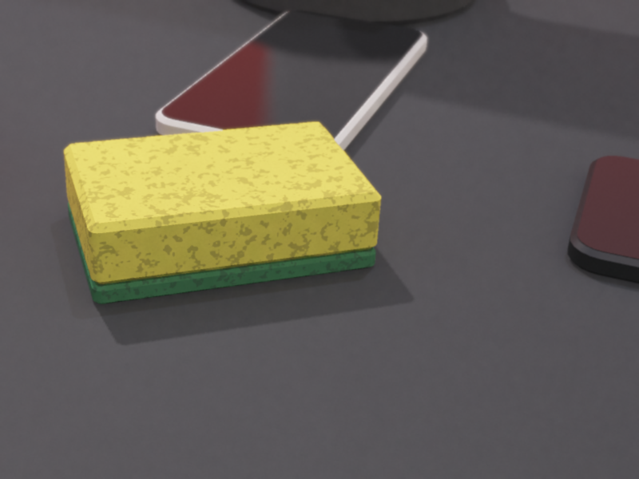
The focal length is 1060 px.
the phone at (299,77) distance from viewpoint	43 cm
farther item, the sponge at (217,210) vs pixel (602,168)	pixel (602,168)
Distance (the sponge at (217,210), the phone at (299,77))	15 cm
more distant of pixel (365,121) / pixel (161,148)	pixel (365,121)
